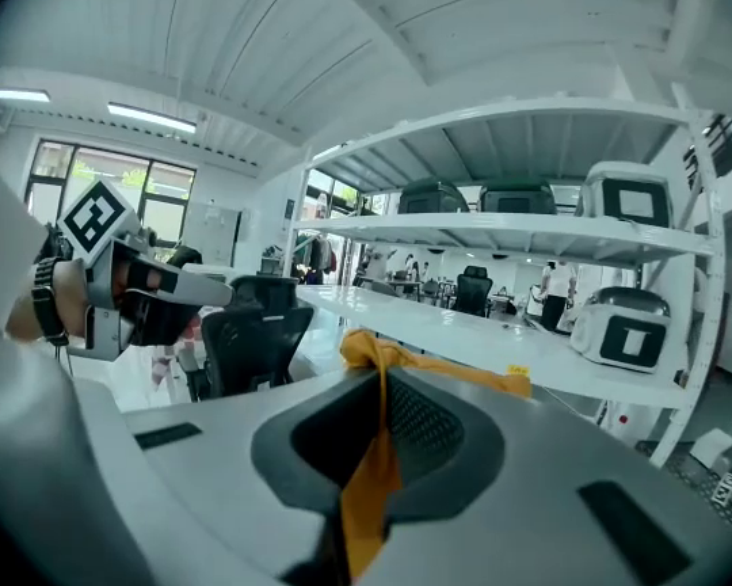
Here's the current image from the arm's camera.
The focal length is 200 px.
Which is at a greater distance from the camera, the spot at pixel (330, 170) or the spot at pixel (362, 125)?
the spot at pixel (362, 125)
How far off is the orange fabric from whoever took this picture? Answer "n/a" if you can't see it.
0.11 metres
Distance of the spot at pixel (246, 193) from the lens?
3.62 metres
